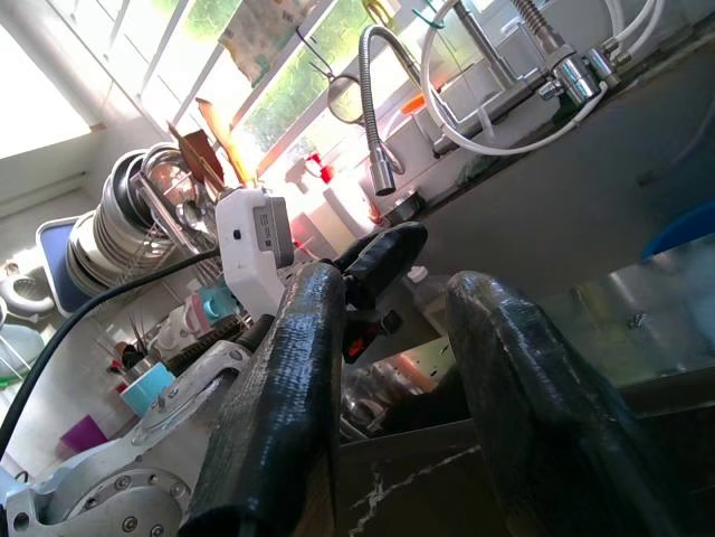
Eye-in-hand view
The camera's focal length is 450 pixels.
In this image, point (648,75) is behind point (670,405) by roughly 35 cm.
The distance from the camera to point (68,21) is 100 cm.
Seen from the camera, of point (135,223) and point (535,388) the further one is point (135,223).
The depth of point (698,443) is 14 cm.
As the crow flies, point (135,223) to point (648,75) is 86 cm.
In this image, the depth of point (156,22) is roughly 92 cm.
